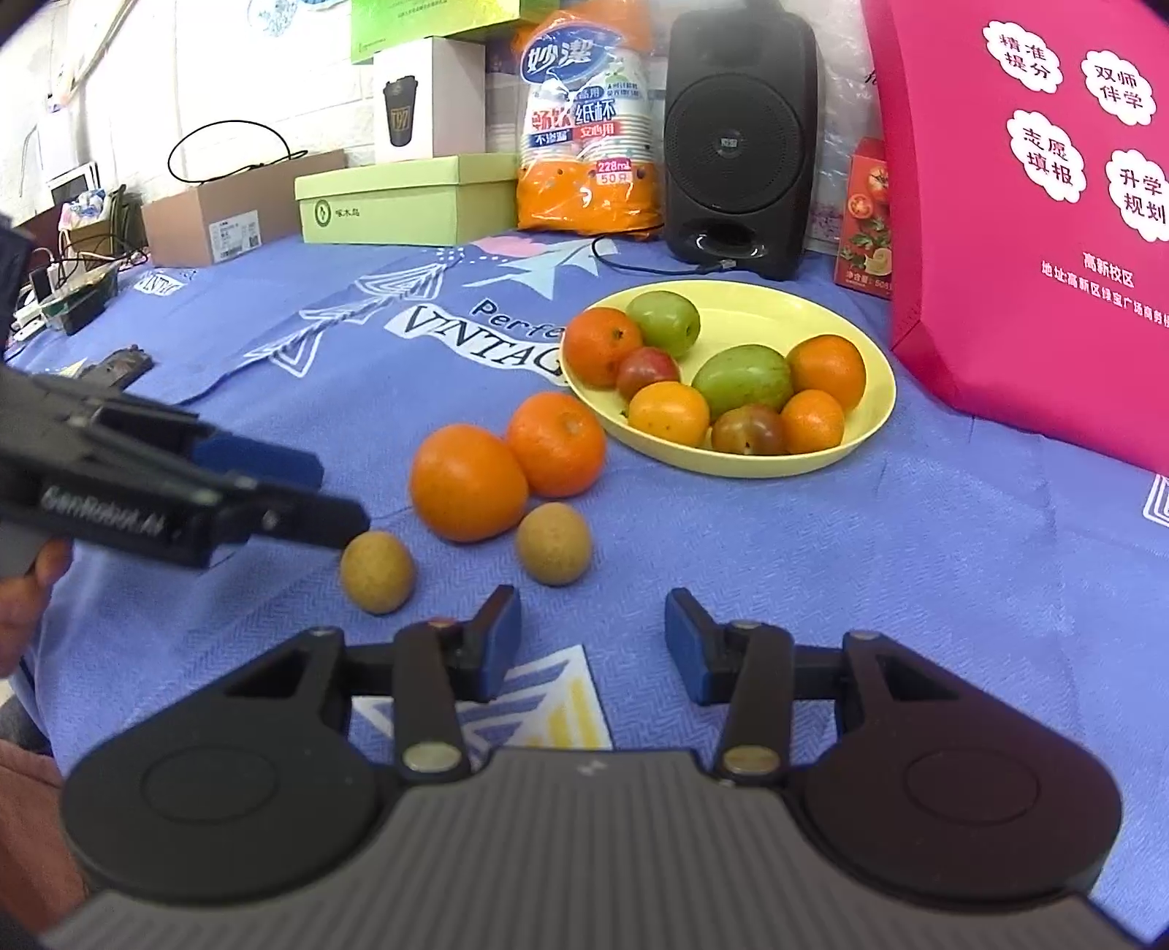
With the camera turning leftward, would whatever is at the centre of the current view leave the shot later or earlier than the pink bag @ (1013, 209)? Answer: Later.
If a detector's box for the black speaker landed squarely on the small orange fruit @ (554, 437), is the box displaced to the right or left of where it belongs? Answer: Left.
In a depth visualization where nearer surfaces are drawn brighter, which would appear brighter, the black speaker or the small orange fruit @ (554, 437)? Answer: The small orange fruit.
